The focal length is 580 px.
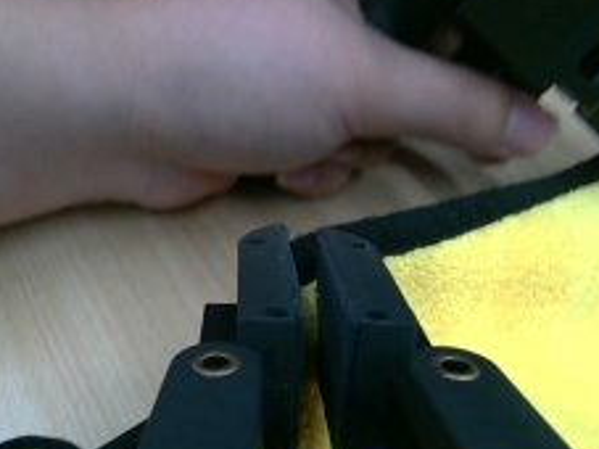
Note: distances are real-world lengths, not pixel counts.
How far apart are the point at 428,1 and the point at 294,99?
0.050 meters

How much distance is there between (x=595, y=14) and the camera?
14.6 cm

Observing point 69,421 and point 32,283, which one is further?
point 32,283

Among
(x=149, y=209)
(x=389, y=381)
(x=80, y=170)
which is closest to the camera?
(x=389, y=381)

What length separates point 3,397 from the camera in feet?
0.503

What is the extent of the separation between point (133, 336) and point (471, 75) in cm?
12.6

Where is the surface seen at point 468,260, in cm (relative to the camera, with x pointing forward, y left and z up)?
(17.8, -5.1, -1.1)

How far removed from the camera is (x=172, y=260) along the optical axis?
191 millimetres

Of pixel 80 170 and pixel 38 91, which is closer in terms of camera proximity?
pixel 38 91

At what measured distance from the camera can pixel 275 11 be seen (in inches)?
5.95

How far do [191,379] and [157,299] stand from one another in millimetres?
117

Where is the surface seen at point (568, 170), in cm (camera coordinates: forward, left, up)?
(21.1, -9.4, 1.9)

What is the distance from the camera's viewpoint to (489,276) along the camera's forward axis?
0.582 feet

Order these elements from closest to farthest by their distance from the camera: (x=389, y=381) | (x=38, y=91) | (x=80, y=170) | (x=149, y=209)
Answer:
(x=389, y=381) → (x=38, y=91) → (x=80, y=170) → (x=149, y=209)

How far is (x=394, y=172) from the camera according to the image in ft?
0.765

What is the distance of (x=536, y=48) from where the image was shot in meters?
0.151

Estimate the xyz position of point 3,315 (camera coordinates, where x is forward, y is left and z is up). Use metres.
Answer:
(0.169, 0.092, -0.028)

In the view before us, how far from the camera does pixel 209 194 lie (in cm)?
20.4

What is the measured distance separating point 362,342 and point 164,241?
0.130 m

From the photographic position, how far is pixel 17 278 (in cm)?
17.8

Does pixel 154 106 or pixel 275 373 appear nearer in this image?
pixel 275 373

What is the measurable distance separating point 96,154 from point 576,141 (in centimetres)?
20.1
